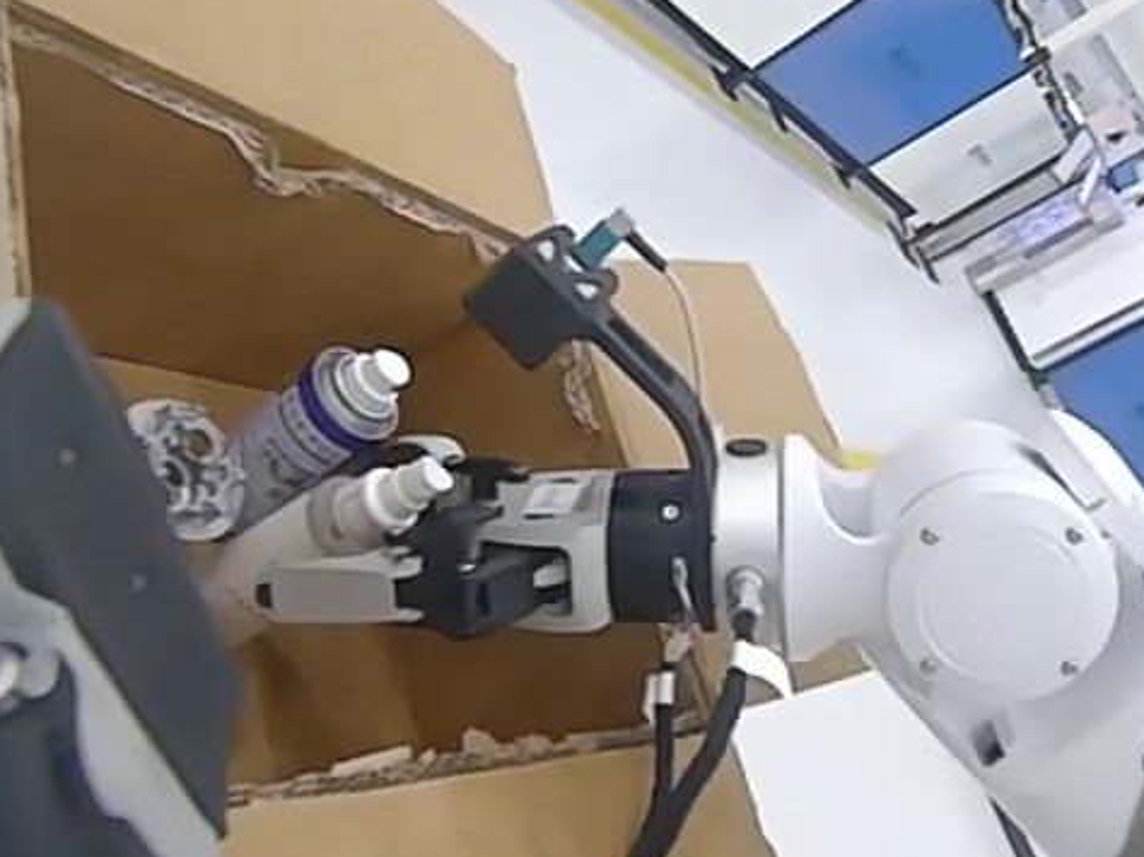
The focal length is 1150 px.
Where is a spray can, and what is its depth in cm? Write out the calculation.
Location: (346, 399)
Edge pixels: (244, 470), (405, 360)
Span in the image = √((405 - 244)² + (470 - 360)²) = 195 px
Actual span ≈ 8.0 cm
Depth = focal length · actual span / span in the image = 1150 · 8.0 / 195 = 47.2 cm
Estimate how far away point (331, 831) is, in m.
0.287
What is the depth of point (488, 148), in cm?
54.4
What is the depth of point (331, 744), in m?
0.503
